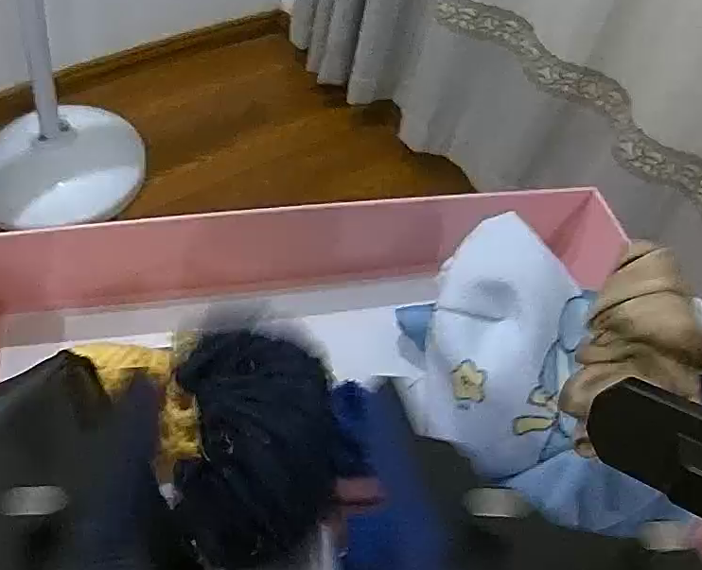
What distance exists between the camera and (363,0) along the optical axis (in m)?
1.24

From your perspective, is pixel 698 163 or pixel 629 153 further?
pixel 629 153

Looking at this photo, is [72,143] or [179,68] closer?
[72,143]

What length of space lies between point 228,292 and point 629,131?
0.91m

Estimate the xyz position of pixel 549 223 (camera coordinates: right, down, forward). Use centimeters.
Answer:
(11.5, -3.3, 32.5)

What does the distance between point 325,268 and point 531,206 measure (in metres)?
0.12

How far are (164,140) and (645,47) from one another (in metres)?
1.02

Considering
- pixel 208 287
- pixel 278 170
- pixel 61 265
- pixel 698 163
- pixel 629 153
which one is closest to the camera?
pixel 61 265

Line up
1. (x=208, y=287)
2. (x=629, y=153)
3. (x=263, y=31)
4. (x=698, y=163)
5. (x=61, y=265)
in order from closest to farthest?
(x=61, y=265), (x=208, y=287), (x=698, y=163), (x=629, y=153), (x=263, y=31)

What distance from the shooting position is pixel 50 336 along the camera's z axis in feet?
0.82

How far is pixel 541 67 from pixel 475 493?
1.09m

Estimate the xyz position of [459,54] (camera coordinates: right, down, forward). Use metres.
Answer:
(0.227, -0.452, 1.103)

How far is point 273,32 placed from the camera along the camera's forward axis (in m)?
1.58

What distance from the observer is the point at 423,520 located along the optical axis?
77mm

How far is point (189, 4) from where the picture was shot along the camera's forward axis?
1339mm

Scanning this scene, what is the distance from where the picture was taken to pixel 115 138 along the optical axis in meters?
1.13

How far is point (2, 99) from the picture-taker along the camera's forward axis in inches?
45.36

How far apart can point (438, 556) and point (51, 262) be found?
0.755 ft

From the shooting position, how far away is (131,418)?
9.3 cm

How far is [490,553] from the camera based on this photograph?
7.4 centimetres

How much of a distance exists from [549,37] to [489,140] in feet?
0.97

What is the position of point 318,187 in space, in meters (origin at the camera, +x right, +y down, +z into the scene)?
(-0.069, -0.211, 1.271)

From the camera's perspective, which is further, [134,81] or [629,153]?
[134,81]
